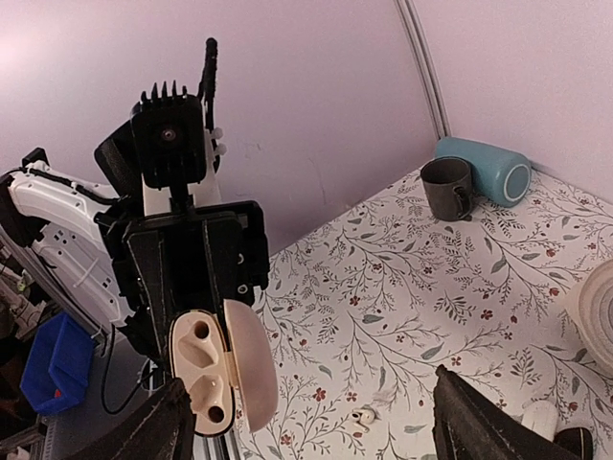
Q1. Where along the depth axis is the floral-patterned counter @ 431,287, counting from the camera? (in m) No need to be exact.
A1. About 0.46 m.

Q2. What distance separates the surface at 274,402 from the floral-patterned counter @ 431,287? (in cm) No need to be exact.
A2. About 41 cm.

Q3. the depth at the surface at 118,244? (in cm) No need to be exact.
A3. About 18 cm.

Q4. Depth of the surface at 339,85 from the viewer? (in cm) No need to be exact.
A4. About 66 cm.

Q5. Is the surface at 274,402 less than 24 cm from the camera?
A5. Yes.

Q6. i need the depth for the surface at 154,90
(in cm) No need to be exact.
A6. About 14 cm.

